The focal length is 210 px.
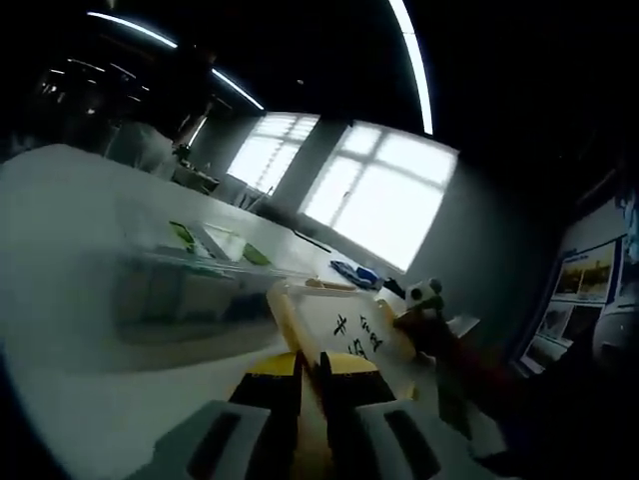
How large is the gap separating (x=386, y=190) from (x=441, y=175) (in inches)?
28.88

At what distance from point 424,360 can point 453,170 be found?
8.094ft

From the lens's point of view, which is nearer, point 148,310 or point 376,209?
point 148,310

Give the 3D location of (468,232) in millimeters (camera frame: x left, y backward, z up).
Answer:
(-1664, -1852, 221)

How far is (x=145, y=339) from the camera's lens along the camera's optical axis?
112 millimetres

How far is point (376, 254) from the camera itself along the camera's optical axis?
236.3 cm

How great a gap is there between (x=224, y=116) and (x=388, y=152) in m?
4.859

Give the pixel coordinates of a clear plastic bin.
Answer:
[170, 290]

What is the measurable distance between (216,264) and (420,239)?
92.15 inches

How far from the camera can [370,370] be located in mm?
84

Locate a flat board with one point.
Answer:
(344, 325)

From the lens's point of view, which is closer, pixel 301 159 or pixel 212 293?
pixel 212 293

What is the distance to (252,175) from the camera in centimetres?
366.7

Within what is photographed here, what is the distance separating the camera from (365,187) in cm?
254.9

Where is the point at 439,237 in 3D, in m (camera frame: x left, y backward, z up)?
(-1.357, -2.026, 0.167)

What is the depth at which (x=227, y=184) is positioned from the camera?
2720mm

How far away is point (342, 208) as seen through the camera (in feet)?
8.758

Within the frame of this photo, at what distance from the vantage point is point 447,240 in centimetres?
197.5

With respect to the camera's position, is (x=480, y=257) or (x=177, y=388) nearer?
(x=177, y=388)
